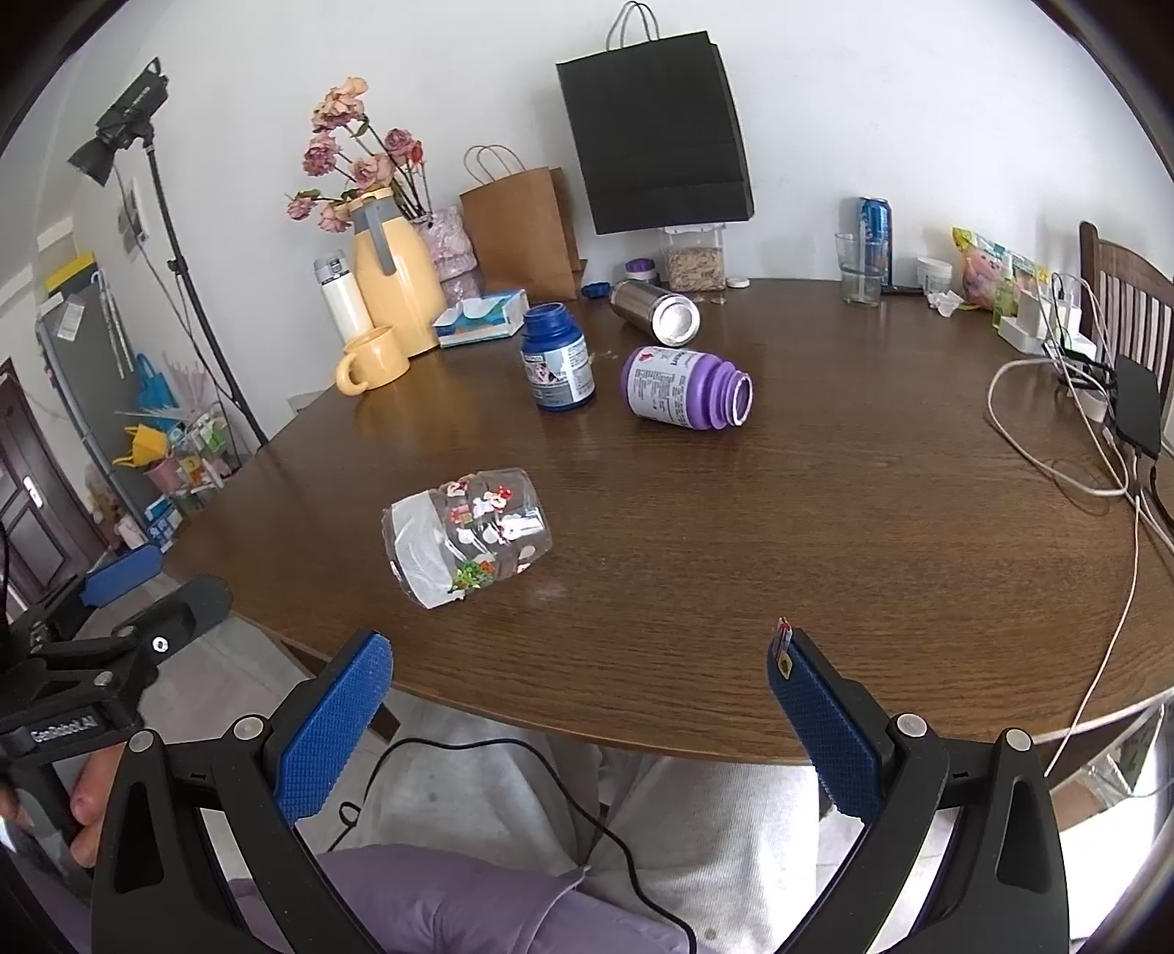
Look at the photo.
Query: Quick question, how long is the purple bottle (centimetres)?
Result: 10.8
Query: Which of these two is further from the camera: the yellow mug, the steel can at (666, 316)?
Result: yellow mug
